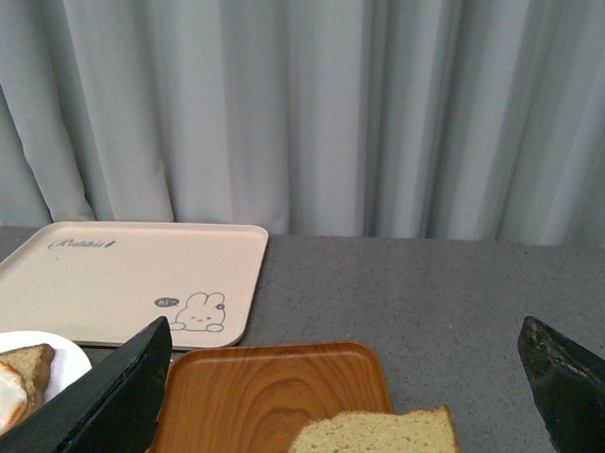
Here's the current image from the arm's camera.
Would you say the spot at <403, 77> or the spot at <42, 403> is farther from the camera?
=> The spot at <403, 77> is further away.
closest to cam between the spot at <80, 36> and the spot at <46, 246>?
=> the spot at <80, 36>
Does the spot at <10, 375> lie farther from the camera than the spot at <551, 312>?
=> nope
